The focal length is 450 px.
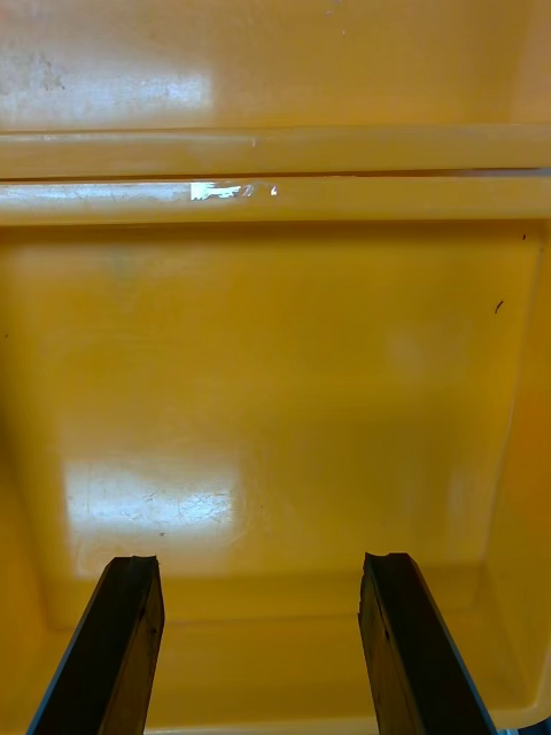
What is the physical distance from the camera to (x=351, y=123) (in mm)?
216

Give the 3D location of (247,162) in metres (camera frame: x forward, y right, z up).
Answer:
(0.160, -0.006, 0.069)

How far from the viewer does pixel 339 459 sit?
27.6cm

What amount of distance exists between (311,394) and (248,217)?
124mm

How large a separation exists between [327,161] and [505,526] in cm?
25.0

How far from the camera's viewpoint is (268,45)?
204mm

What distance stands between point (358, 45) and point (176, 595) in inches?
13.35

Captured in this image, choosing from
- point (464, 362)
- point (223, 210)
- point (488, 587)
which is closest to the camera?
point (223, 210)

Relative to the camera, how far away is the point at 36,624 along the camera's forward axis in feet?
0.987

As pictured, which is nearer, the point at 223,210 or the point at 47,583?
the point at 223,210

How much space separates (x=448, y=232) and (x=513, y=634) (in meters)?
0.254

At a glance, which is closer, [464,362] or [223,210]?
[223,210]

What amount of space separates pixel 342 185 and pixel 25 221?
4.63 inches

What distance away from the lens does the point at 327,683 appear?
281 millimetres

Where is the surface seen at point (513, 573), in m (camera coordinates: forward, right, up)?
(0.278, 0.155, -0.135)

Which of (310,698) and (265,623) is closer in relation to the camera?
(310,698)

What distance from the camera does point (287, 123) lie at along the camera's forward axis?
8.45 inches

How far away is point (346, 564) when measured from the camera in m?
0.303

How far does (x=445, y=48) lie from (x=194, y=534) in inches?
11.81

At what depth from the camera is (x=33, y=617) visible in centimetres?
29.9

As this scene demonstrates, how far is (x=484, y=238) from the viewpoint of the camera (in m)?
0.235

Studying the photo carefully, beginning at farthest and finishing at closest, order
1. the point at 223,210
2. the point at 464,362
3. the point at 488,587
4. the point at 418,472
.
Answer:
the point at 488,587
the point at 418,472
the point at 464,362
the point at 223,210

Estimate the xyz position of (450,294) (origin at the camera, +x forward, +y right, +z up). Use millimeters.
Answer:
(245, 101, 34)
